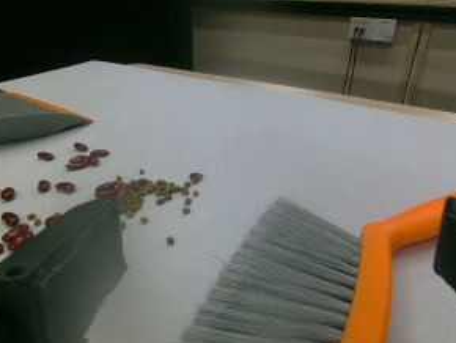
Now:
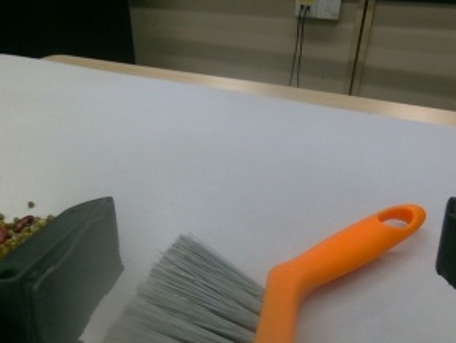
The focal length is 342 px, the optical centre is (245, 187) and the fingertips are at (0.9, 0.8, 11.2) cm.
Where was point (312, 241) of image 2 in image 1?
[392, 213]
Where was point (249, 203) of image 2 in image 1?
[330, 182]
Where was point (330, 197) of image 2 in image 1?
[405, 181]
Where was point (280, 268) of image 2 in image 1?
[372, 226]
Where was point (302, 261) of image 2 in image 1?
[392, 222]
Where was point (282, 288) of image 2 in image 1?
[376, 241]
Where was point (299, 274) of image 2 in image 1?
[390, 231]
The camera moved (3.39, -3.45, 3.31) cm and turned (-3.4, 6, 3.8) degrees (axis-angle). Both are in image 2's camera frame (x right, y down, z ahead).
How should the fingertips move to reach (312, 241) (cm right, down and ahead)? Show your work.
Same point in image 1: (392, 213)
Lens distortion: small
With the camera's turn undone = (392, 213) rotated by (3.4, -6, -3.8) degrees = (352, 184)
Disparity in y = 184 - 241 = -57 px
Pixels from centre = 184 - 187 = -3 px
Depth = (focal length × move down - pixels from centre × move ahead) / disparity = (342 × (-3.45) - (-3) × 3.31) / (-57) = (-1179.9 - (-9.93)) / (-57) = -1169.97 / (-57) = 20.5 cm
Right of the camera = (x - centre x) × depth / focal length = (312 - 245) × 20.5 / 342 = 4.0 cm
Down from the camera = (y - centre y) × depth / focal length = (241 - 187) × 20.5 / 342 = 3.2 cm
From the fingertips = (right, down, depth) - fingertips = (4.0, 3.2, 20.5) - (0.9, 0.8, 11.2) = (3.1, 2.4, 9.3) cm
Between the fingers? no
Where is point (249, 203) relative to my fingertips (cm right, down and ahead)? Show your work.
Same point in image 1: (330, 182)
Lens distortion: small
With the camera's turn undone = (330, 182) rotated by (3.4, -6, -3.8) degrees = (292, 158)
Disparity in y = 158 - 203 = -45 px
Pixels from centre = 158 - 187 = -29 px
Depth = (focal length × move down - pixels from centre × move ahead) / disparity = (342 × (-3.45) - (-29) × 3.31) / (-45) = (-1179.9 - (-95.99)) / (-45) = -1083.91 / (-45) = 24.1 cm
Right of the camera = (x - centre x) × depth / focal length = (249 - 245) × 24.1 / 342 = 0.3 cm
Down from the camera = (y - centre y) × depth / focal length = (203 - 187) × 24.1 / 342 = 1.1 cm
From the fingertips = (right, down, depth) - fingertips = (0.3, 1.1, 24.1) - (0.9, 0.8, 11.2) = (-0.6, 0.3, 12.9) cm
Between the fingers? no
